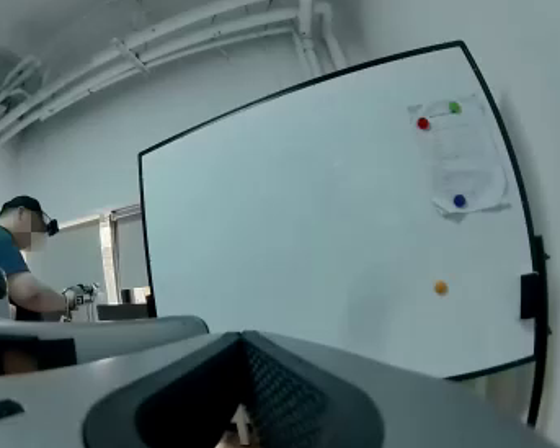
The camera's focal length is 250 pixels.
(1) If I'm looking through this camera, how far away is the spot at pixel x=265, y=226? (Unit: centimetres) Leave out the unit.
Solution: 70.7
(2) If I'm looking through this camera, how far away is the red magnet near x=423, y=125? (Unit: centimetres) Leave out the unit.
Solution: 59.7
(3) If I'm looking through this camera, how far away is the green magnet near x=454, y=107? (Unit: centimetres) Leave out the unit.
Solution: 57.2
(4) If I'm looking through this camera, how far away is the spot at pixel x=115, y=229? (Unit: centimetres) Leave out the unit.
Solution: 180.4
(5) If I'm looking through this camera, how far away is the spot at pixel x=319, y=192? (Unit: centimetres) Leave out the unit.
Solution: 66.9
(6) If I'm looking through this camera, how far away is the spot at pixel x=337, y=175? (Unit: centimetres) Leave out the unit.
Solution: 65.8
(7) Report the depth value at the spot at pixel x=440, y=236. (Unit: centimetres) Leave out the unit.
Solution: 57.8
